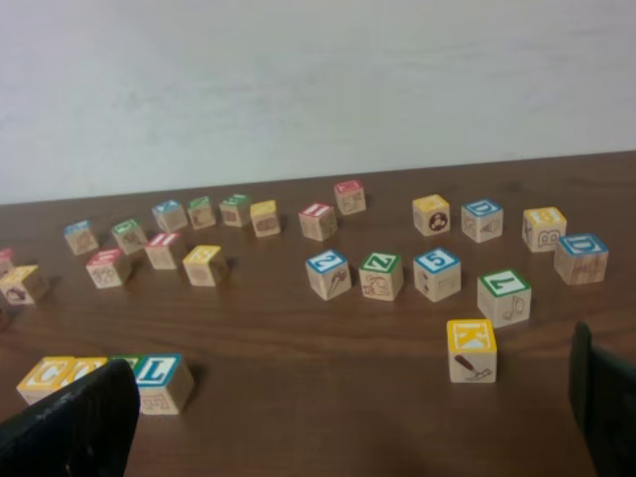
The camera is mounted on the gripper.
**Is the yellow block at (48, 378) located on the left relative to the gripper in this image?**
Yes

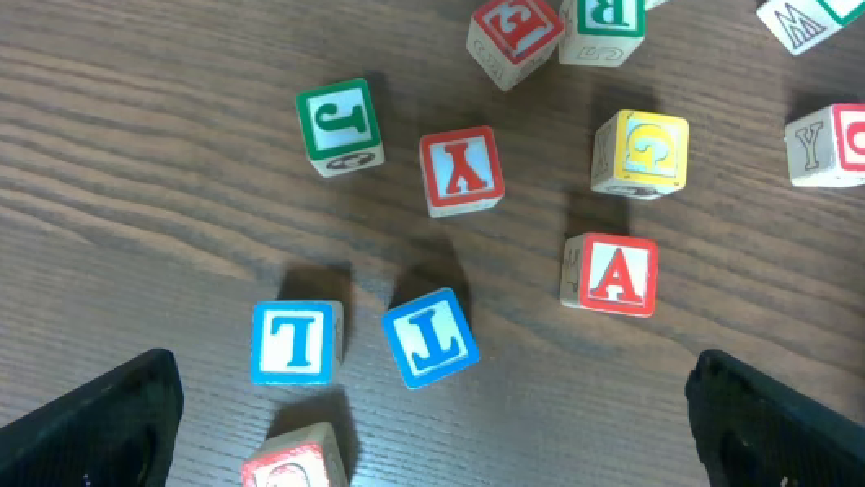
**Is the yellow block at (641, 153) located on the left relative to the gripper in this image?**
No

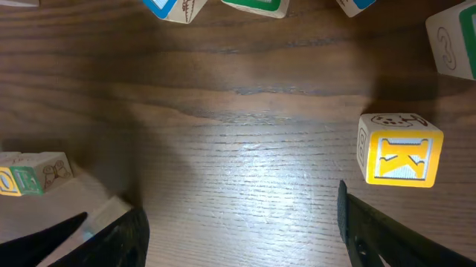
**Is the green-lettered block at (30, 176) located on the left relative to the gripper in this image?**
Yes

